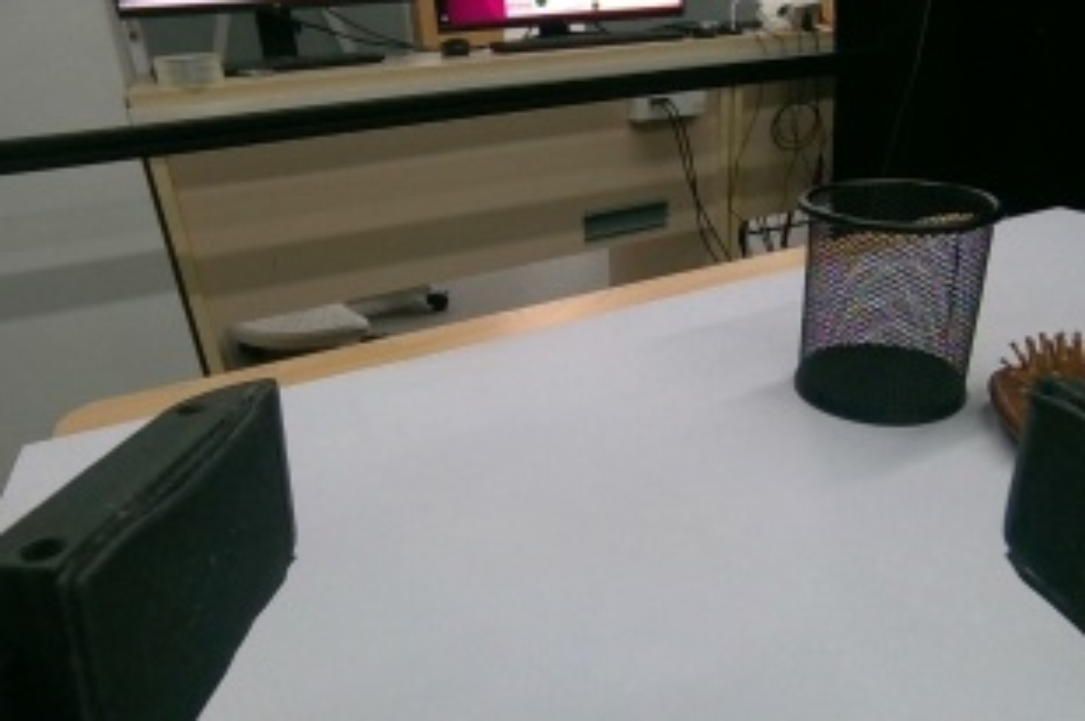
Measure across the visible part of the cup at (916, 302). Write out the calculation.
Actual span ≈ 7.5 cm
Edges: (808, 300), (979, 304)
Span in the image = sqrt((979 - 808)^2 + (304 - 300)^2) = 171 px
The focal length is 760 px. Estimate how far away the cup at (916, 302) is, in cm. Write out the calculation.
Depth = focal length * actual span / span in the image = 760 * 7.5 / 171 = 33.3 cm
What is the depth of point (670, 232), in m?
1.764
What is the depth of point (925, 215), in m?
0.379
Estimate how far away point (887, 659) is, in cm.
23.2
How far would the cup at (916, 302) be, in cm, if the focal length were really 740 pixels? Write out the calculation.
Depth = focal length * actual span / span in the image = 740 * 7.5 / 171 = 32.5 cm
